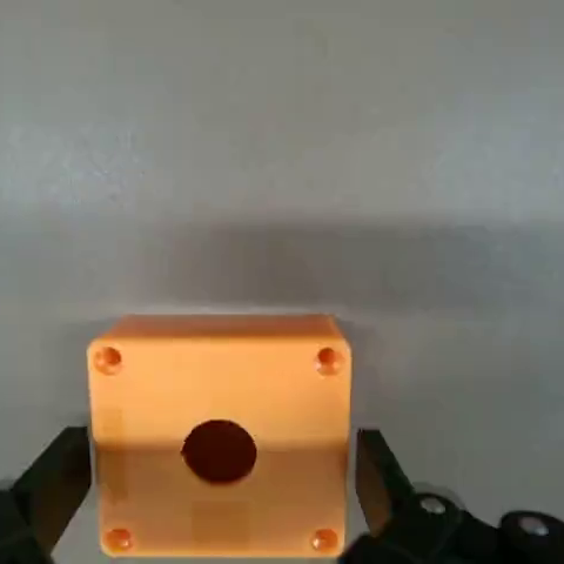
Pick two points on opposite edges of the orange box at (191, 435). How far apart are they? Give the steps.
Actual size ≈ 7.5 cm
Endpoints: (93, 435), (348, 435)
Size in the image = 348 - 93 = 255 px
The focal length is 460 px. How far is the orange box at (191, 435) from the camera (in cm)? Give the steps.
Distance = focal length · actual size / size in the image = 460 · 7.5 / 255 = 13.5 cm
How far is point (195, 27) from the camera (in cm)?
14.8
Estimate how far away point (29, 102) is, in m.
0.151
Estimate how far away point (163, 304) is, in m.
0.162
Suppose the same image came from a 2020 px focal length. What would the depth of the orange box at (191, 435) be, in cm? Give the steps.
Distance = focal length · actual size / size in the image = 2020 · 7.5 / 255 = 59.4 cm
